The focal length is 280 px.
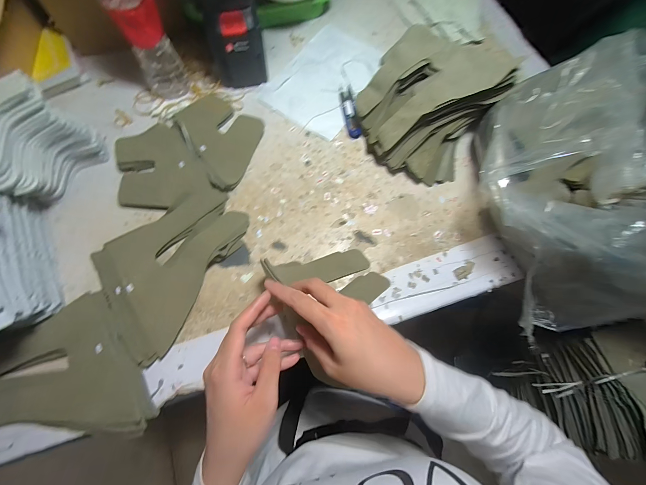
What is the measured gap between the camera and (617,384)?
365 mm

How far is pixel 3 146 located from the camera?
0.29m

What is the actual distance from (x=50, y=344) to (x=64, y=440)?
0.325 ft

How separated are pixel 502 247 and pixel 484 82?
8.24 inches

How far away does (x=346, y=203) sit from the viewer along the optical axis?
0.39 metres

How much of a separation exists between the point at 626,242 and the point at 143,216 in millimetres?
543

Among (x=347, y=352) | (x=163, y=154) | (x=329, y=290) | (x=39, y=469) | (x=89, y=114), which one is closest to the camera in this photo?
(x=347, y=352)

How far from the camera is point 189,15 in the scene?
0.43m

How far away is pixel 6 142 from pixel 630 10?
2037mm

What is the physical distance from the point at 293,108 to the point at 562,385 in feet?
2.01

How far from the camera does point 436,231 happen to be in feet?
1.23

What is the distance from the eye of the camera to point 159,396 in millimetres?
300

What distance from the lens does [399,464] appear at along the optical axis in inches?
8.41

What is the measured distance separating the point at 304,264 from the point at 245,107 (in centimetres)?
27.1

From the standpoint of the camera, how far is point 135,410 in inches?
11.38

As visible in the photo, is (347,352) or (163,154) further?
(163,154)

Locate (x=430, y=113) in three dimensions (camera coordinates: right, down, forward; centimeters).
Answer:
(13.7, -16.5, 35.2)

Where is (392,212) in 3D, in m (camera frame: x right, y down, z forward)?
(0.097, -0.041, 0.385)

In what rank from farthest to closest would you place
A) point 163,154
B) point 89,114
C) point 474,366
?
point 474,366
point 89,114
point 163,154

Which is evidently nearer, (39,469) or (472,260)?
(472,260)

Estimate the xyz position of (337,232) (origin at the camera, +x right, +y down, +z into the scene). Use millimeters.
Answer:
(20, -13, 372)

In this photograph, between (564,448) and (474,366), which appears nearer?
(564,448)

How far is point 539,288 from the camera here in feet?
1.09
